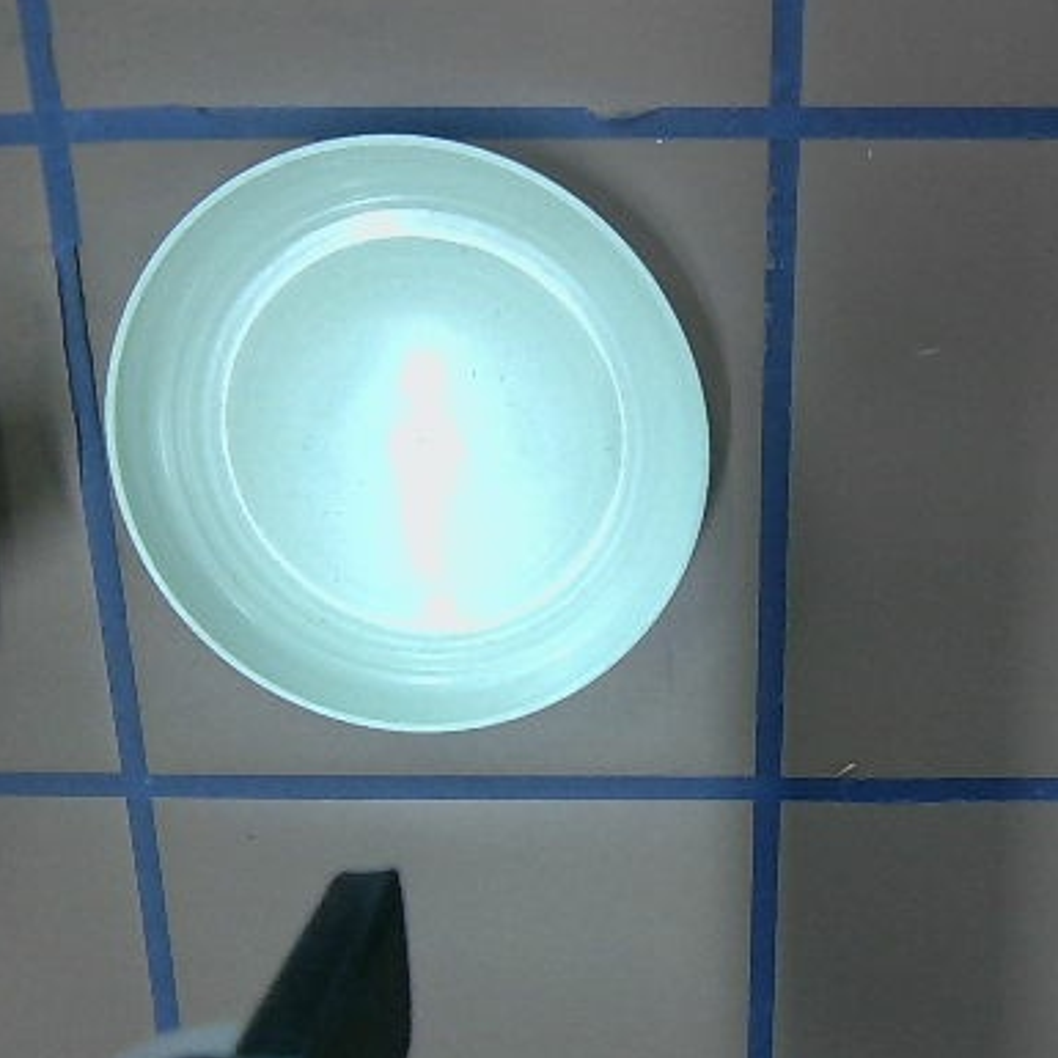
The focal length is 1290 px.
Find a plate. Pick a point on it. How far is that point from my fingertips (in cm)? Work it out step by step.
Where the fingertips would meet: at (791, 891), depth ≈ 15.9 cm
Plate: at (405, 402), depth ≈ 43.7 cm
Forward = object depth - fingertip depth = 43.7 - 15.9 = 27.8 cm
Right of the fingertips ≈ -11.1 cm
Down from the fingertips ≈ -9.8 cm
Straight-line distance = √(forward² + right² + down²) = √(27.8² + (-11.1)² + (-9.8)²) = 31.5 cm
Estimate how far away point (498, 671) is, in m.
0.458
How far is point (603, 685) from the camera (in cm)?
47.4
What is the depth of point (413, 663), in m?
0.460
